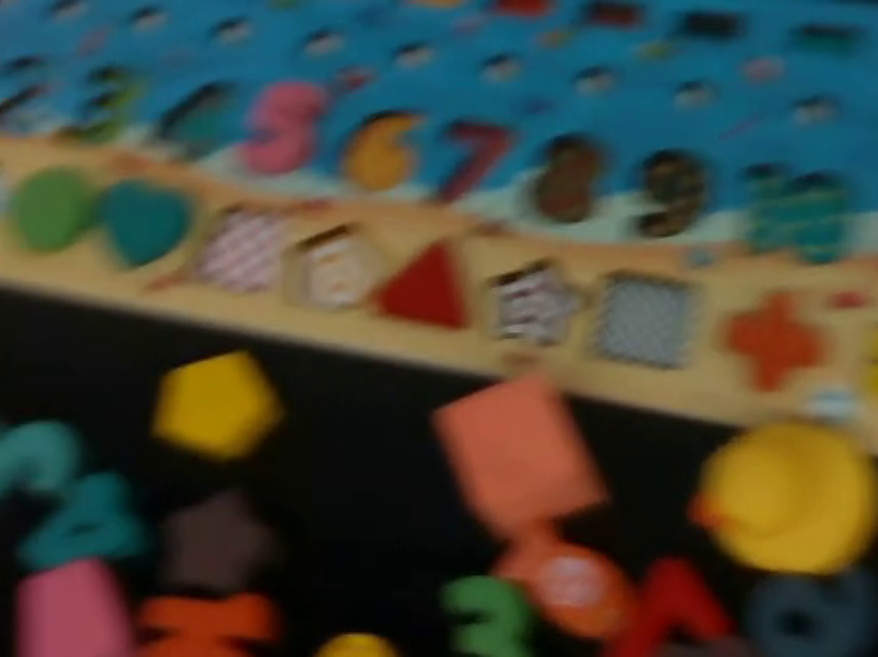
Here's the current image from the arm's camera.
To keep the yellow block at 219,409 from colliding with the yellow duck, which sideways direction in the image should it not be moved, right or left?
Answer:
right
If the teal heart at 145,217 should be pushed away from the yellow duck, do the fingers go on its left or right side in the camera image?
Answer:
right
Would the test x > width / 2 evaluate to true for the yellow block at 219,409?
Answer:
no
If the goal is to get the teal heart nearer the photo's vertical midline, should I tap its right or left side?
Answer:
left
